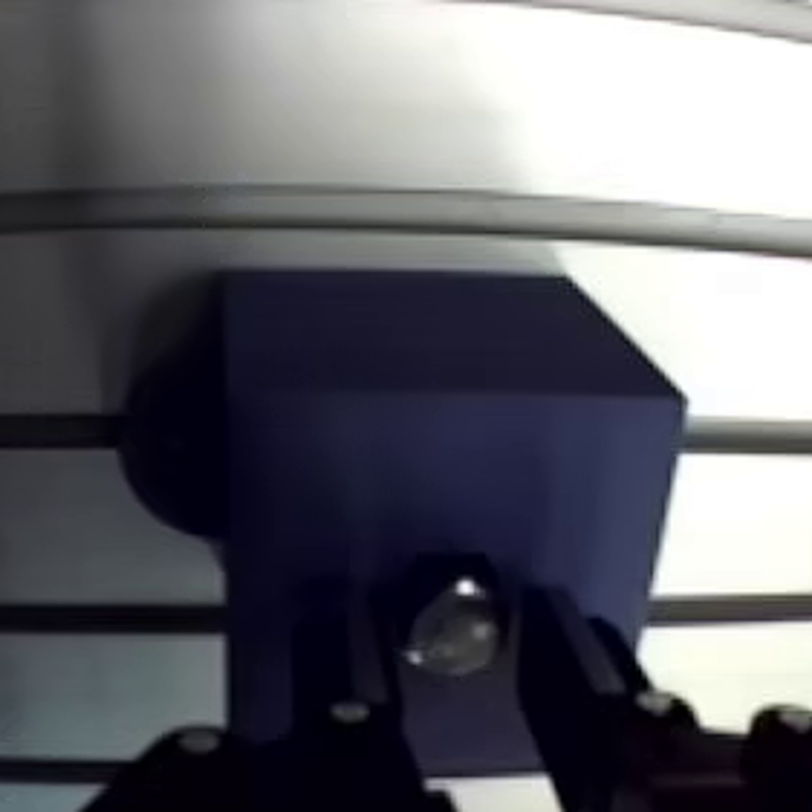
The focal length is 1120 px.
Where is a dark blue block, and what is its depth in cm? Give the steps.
Location: (452, 414)
Opposite edges: (229, 504), (665, 491)
Apparent size = √((665 − 229)² + (504 − 491)²) = 436 px
Physical size ≈ 7.2 cm
Depth = focal length × physical size / apparent size = 1120 × 7.2 / 436 = 18.5 cm
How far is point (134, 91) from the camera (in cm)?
20.9
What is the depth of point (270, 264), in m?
0.227
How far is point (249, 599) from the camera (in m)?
0.184
